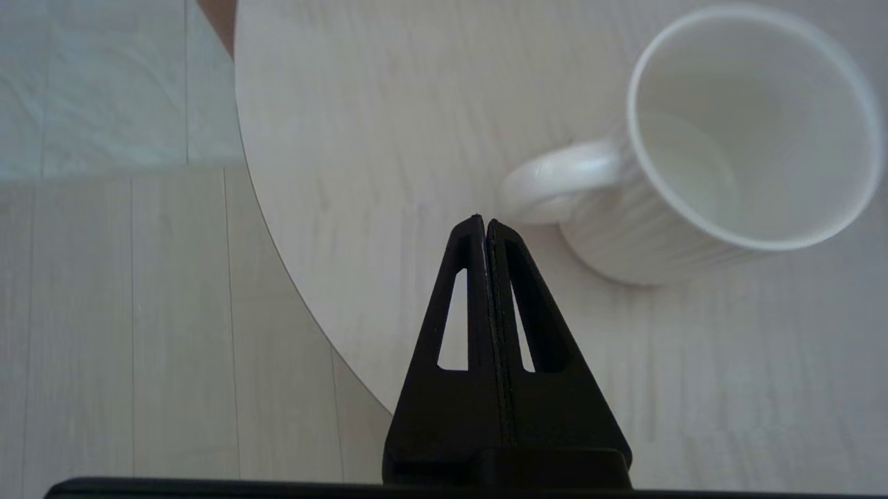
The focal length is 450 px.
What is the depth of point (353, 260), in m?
0.220
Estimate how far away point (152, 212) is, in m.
0.902
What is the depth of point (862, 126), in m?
0.155
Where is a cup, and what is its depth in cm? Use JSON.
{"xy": [732, 177], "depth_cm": 20.7}
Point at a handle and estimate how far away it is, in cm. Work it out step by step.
Pixel: (574, 170)
Opposite edges: (501, 203), (619, 166)
Span in the image = sqrt((619 - 501)**2 + (203 - 166)**2) = 124 px
Actual span ~ 4.7 cm
Distance from the camera = focal length * actual span / span in the image = 450 * 4.7 / 124 = 17.1 cm
